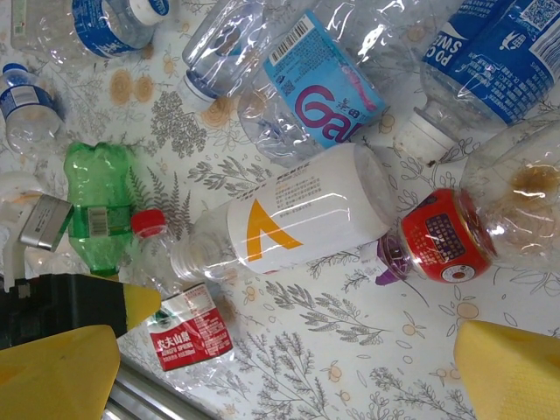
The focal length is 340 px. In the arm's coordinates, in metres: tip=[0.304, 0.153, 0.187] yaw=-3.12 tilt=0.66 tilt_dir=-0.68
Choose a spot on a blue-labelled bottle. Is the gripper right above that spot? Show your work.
Blue-labelled bottle: at (324, 96)
Where the gripper would land: (397, 258)
Gap right in the image ≈ -0.041 m
Gap up in the image ≈ 0.104 m
Image right, in the arm's axes = (cos(yaw), sin(yaw)) = (cos(-3.12), sin(-3.12)) = (-1.000, -0.022)
Image up, in the arm's axes = (-sin(yaw), cos(yaw)) = (0.022, -1.000)
Move = gap right × image right + gap up × image up = -0.041 × (-1.000, -0.022) + 0.104 × (0.022, -1.000) = (0.043, -0.103) m
Goal = tip + move = (0.304, 0.153) + (0.043, -0.103) = (0.347, 0.050) m
Distance to move = √(0.043² + (-0.103)²) = 0.112 m
Lined up (within 0.02 m)? 0.112 ≥ 0.02, so no
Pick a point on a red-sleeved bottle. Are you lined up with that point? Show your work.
Red-sleeved bottle: at (442, 236)
Where the gripper would land: (397, 258)
Gap right in the image ≈ 0.028 m
Gap up in the image ≈ 0.017 m
Image right, in the arm's axes = (cos(yaw), sin(yaw)) = (cos(-3.12), sin(-3.12)) = (-1.000, -0.022)
Image up, in the arm's axes = (-sin(yaw), cos(yaw)) = (0.022, -1.000)
Move = gap right × image right + gap up × image up = 0.028 × (-1.000, -0.022) + 0.017 × (0.022, -1.000) = (-0.028, -0.018) m
Goal = tip + move = (0.304, 0.153) + (-0.028, -0.018) = (0.276, 0.135) m
Distance to move = √((-0.028)² + (-0.018)²) = 0.033 m
Lined up (within 0.02 m)? 0.033 ≥ 0.02, so no
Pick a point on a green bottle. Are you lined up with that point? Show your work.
Green bottle: at (96, 197)
Where the gripper would land: (397, 258)
Gap right in the image ≈ -0.309 m
Gap up in the image ≈ 0.044 m
Image right, in the arm's axes = (cos(yaw), sin(yaw)) = (cos(-3.12), sin(-3.12)) = (-1.000, -0.022)
Image up, in the arm's axes = (-sin(yaw), cos(yaw)) = (0.022, -1.000)
Move = gap right × image right + gap up × image up = -0.309 × (-1.000, -0.022) + 0.044 × (0.022, -1.000) = (0.310, -0.037) m
Goal = tip + move = (0.304, 0.153) + (0.310, -0.037) = (0.614, 0.116) m
Distance to move = √(0.310² + (-0.037)²) = 0.312 m
Lined up (within 0.02 m)? 0.312 ≥ 0.02, so no
